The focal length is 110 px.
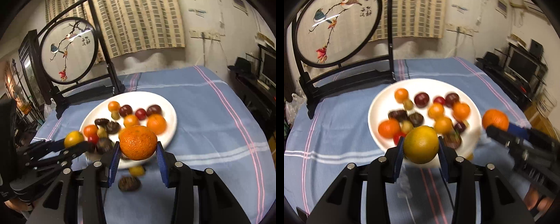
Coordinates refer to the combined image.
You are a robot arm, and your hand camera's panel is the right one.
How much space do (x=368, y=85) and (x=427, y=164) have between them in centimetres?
33.2

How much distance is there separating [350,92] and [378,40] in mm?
706

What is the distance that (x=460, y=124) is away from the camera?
0.193 metres

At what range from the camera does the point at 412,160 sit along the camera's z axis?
98 millimetres

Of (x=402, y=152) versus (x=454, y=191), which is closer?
(x=402, y=152)

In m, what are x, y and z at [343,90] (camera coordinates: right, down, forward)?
(-0.286, -0.084, 0.312)

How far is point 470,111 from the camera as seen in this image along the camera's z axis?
231mm

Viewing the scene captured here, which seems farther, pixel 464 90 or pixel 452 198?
pixel 464 90

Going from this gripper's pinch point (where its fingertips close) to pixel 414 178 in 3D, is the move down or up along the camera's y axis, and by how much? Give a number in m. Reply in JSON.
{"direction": "down", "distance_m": 0.077}

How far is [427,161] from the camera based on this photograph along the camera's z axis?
0.098m

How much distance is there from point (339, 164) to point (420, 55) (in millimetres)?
1046

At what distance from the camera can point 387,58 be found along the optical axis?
10.89 inches

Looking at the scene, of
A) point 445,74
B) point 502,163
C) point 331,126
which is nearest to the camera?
point 502,163

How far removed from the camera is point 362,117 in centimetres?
24.0

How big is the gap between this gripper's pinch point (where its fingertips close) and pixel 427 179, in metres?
0.085

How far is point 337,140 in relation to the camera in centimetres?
18.8

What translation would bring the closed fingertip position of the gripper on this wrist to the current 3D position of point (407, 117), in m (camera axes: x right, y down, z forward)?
(-0.026, -0.027, 0.089)

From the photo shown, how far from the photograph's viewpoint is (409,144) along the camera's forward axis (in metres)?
0.098

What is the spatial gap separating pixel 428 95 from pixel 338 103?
286 mm

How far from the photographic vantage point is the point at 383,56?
0.890 ft

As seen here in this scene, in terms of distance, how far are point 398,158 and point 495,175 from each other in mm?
80

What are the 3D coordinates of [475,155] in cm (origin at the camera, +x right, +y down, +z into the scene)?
(11.4, 8.8, 18.6)

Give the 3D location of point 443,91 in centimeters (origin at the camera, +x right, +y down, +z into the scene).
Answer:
(6.7, -6.4, 30.3)

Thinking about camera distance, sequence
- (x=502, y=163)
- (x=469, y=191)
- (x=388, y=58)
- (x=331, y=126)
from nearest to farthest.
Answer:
(x=469, y=191) < (x=502, y=163) < (x=331, y=126) < (x=388, y=58)

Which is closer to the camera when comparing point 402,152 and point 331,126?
point 402,152

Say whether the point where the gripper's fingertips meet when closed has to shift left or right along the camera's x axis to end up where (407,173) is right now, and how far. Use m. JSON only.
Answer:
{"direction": "left", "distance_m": 0.023}

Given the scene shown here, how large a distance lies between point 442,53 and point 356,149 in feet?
3.605
